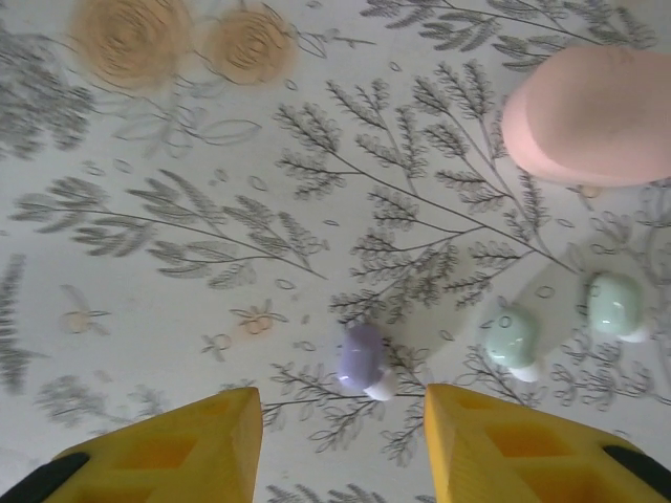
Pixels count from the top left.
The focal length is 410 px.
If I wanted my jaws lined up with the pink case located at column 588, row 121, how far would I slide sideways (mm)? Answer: 74 mm to the right
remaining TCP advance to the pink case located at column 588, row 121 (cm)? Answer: around 5.7 cm
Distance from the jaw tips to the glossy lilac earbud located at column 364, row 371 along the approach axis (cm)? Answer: around 3.7 cm
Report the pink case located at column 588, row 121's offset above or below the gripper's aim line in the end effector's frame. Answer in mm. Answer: 56 mm up
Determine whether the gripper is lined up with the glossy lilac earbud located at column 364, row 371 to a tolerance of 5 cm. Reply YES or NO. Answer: YES
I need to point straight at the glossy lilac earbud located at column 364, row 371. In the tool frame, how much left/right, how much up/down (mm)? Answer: 8 mm to the right, then 22 mm down
